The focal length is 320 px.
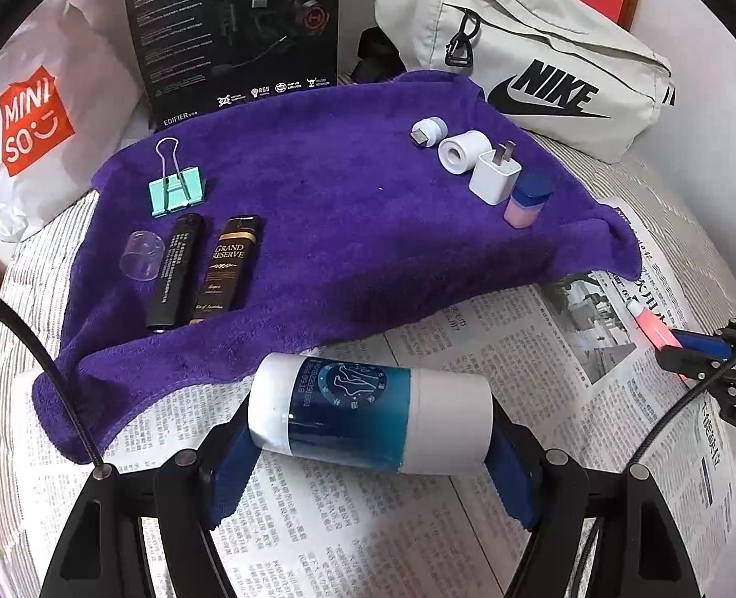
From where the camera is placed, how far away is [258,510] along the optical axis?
10.7 cm

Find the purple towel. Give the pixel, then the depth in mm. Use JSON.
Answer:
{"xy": [350, 221], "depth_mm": 187}

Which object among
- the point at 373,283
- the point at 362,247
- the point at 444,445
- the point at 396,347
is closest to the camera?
the point at 444,445

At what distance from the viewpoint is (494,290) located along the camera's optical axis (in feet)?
0.539

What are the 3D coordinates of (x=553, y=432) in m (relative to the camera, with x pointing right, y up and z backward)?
(0.093, -0.066, -0.128)

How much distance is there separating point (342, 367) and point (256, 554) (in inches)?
3.77

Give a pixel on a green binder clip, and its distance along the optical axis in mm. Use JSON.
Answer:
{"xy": [176, 192], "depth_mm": 185}

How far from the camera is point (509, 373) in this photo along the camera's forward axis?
0.476ft

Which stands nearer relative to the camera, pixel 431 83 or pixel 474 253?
pixel 474 253

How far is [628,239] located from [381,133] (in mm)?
213

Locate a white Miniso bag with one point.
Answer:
(35, 127)

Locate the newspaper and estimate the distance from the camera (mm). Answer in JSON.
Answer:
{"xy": [324, 544], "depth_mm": 101}

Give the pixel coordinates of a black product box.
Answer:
(231, 31)

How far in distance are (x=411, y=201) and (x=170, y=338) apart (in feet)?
0.532

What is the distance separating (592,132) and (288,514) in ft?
1.404

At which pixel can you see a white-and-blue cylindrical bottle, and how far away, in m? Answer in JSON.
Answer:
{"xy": [370, 405], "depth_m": 0.087}

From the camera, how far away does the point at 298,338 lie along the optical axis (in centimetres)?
13.0

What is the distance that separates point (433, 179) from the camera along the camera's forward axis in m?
0.214

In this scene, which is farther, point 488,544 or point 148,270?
point 148,270

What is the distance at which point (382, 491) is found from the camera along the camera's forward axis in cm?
11.5

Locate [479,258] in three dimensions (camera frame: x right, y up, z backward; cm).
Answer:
(5.0, 1.9, -13.5)

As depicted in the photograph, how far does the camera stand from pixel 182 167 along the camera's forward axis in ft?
0.699

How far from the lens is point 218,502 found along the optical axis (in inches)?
2.43
